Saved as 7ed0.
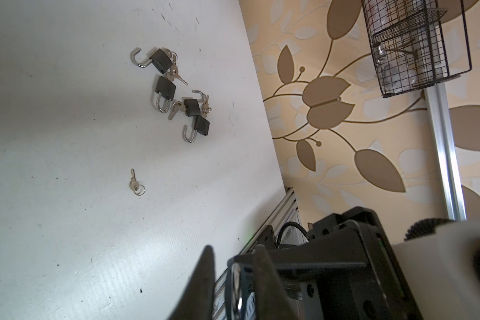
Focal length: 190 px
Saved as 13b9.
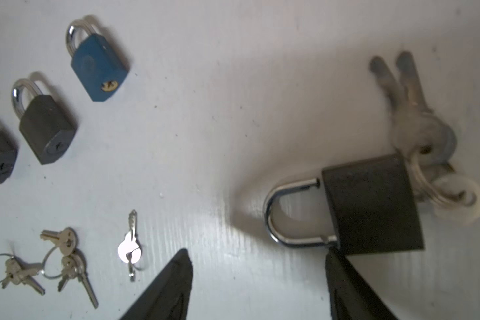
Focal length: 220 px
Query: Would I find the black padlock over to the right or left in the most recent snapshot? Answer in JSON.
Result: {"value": "right"}
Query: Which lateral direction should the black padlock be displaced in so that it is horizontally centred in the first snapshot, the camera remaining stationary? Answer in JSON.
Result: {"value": "right"}
